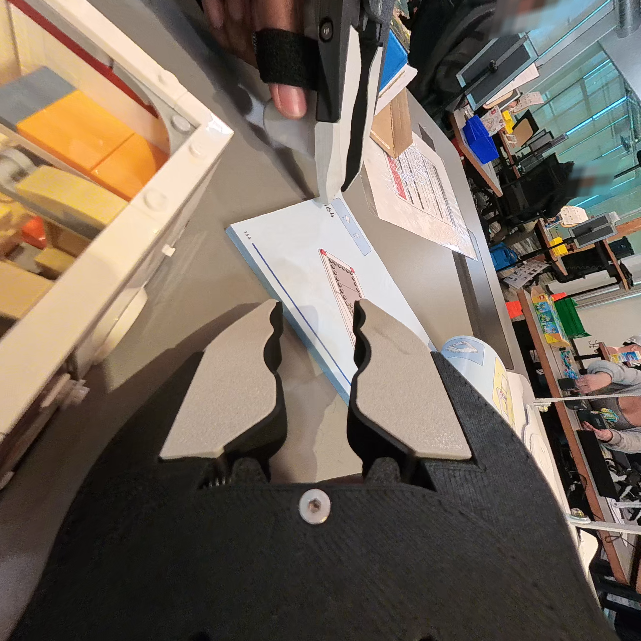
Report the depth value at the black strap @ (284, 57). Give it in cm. 15.0
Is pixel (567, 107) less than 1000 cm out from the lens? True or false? True
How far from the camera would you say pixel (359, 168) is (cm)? 22.1
